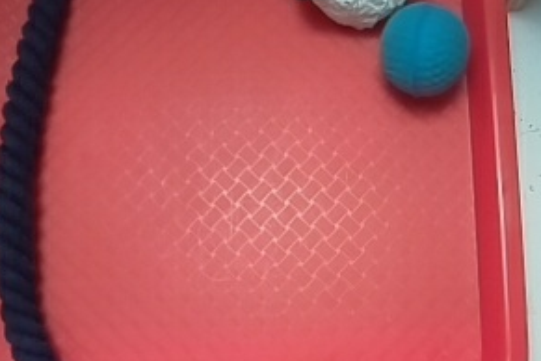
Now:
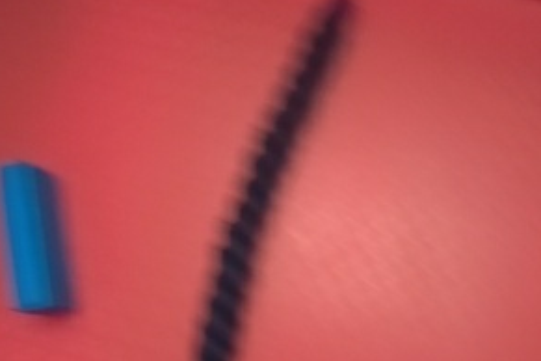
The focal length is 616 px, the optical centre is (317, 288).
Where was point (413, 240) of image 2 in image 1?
[169, 137]
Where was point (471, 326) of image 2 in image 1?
[238, 195]
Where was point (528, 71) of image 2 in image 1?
out of view
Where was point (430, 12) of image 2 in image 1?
out of view
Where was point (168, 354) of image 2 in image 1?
out of view
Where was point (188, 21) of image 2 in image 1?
out of view
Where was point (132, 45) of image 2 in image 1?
out of view
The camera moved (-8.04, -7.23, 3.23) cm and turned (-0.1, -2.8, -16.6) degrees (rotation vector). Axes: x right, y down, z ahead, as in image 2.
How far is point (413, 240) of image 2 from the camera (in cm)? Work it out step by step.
Match in image 1: (169, 137)
Lens distortion: small
Without the rotation = (169, 137) rotated by (0.1, 2.8, 16.6) degrees = (249, 106)
Parallax in x = 249 - 413 = -164 px
Pixels from centre = 249 - 317 = -68 px
Depth = (focal length × move right - pixels from centre × move ahead) / parallax = (616 × (-8.04) - (-68) × 3.23) / (-164) = (-4952.64 - (-219.64)) / (-164) = -4733 / (-164) = 28.9 cm
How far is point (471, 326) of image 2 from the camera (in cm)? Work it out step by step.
Match in image 1: (238, 195)
Lens distortion: small
Without the rotation = (238, 195) rotated by (0.1, 2.8, 16.6) degrees = (298, 180)
Parallax in x = 298 - 471 = -173 px
Pixels from centre = 298 - 317 = -19 px
Depth = (focal length × move right - pixels from centre × move ahead) / parallax = (616 × (-8.04) - (-19) × 3.23) / (-173) = (-4952.64 - (-61.37)) / (-173) = -4891.27 / (-173) = 28.3 cm
